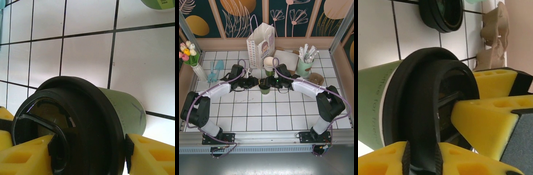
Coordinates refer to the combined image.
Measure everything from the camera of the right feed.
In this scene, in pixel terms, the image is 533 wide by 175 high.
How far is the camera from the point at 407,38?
0.822 ft

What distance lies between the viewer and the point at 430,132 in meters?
0.090

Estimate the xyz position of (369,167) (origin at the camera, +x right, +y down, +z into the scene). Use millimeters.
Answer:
(-29, 31, 69)

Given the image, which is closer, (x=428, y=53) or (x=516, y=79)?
(x=428, y=53)

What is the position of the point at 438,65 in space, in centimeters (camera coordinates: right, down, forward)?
(-0.4, -1.2, 10.5)

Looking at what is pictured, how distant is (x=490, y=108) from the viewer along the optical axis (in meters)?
0.112

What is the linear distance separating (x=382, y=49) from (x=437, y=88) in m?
0.146

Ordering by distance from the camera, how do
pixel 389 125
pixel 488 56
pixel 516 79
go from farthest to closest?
pixel 488 56 → pixel 516 79 → pixel 389 125

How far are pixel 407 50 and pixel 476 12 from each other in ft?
0.837

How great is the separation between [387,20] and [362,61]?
0.064 metres

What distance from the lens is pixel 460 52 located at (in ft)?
1.250

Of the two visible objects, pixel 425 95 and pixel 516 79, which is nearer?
pixel 425 95

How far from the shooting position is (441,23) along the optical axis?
25.9 centimetres

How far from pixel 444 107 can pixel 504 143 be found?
3.9 centimetres

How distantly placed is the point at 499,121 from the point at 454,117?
0.030m

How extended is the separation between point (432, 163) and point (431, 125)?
0.022 m

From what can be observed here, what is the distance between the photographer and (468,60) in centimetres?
41.3

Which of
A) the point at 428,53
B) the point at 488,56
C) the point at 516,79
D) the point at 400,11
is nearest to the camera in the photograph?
the point at 428,53

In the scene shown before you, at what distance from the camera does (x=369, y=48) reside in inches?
7.84

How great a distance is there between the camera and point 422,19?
0.901 ft

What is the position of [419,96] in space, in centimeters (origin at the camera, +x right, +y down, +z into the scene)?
(-1.3, 0.4, 9.4)

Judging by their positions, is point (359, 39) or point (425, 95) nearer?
point (425, 95)

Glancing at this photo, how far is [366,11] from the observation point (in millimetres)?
194
